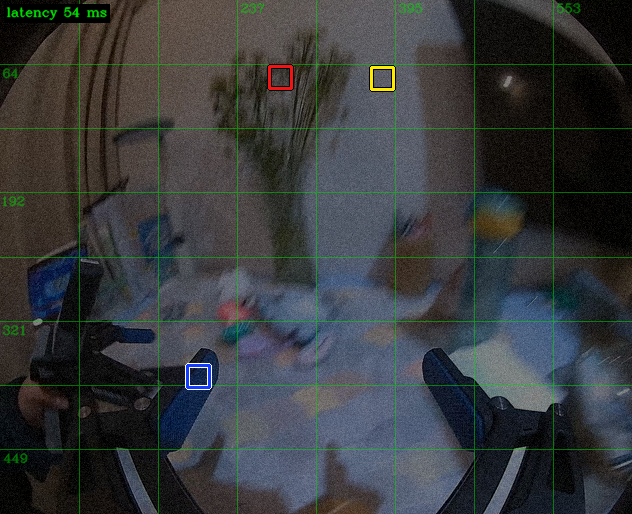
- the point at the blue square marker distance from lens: 85mm
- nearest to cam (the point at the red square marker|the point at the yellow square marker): The point at the red square marker
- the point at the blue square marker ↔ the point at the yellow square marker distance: 557mm
